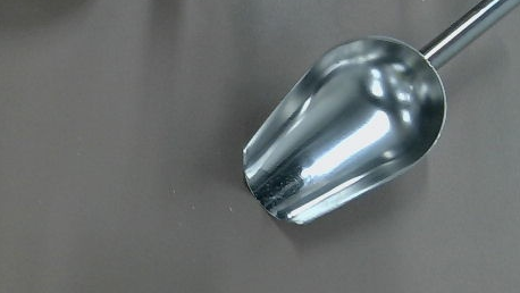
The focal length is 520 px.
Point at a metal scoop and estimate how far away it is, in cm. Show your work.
Pixel: (363, 114)
Endpoints: (368, 37), (427, 151)
Size in the image = sqrt((427 - 368)**2 + (151 - 37)**2) = 128 px
Real size ~ 8.9 cm
Distance from the camera = focal length * real size / size in the image = 520 * 8.9 / 128 = 36.2 cm
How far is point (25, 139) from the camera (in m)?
0.40
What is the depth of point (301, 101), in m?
0.37
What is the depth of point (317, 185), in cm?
36.7
